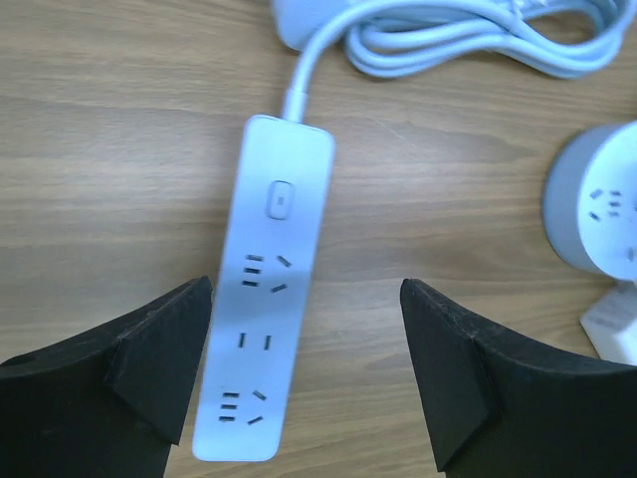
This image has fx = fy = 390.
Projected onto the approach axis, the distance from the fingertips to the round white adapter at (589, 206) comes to 8.2cm.
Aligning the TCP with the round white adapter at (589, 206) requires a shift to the right.
